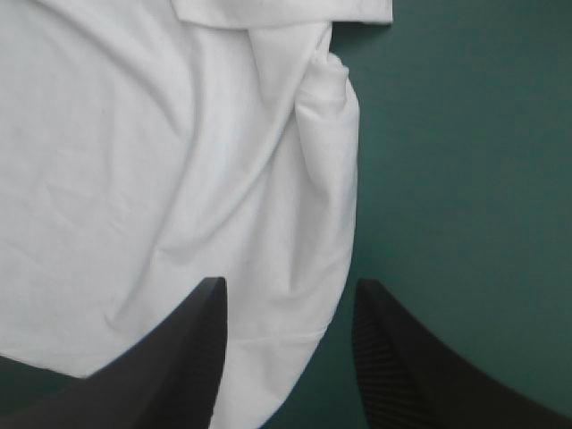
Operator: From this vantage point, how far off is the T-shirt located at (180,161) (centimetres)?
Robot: About 31.8 centimetres.
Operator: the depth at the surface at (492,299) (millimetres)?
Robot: About 294 millimetres.
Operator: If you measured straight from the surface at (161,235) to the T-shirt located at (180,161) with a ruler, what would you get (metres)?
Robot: About 0.055 metres.
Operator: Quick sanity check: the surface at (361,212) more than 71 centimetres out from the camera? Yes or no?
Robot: No.
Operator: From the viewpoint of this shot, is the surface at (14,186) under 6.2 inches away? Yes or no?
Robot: No.
